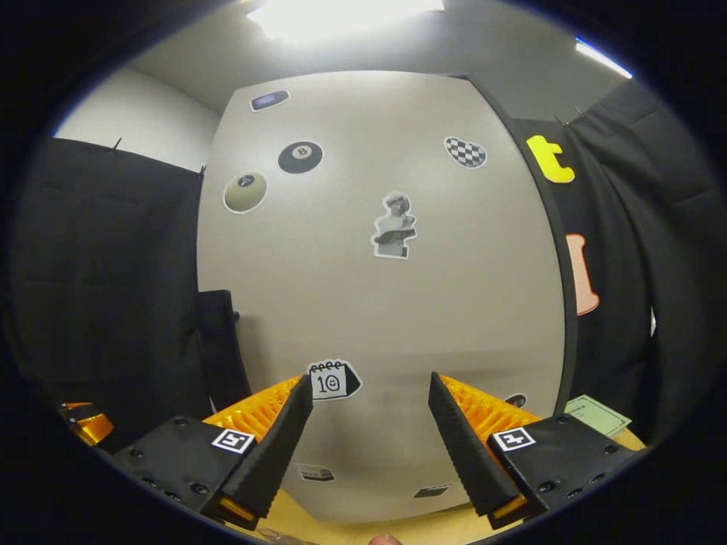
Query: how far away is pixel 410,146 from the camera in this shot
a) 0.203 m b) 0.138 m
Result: a)
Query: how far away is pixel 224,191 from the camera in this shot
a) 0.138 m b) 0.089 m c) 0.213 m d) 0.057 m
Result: c)
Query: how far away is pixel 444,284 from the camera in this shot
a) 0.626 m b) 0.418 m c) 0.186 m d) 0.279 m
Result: c)
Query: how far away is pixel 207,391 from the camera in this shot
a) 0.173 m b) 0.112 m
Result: a)
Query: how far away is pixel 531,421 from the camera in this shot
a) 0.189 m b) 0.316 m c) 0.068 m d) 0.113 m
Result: c)
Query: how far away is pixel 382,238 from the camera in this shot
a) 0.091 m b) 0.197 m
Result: b)
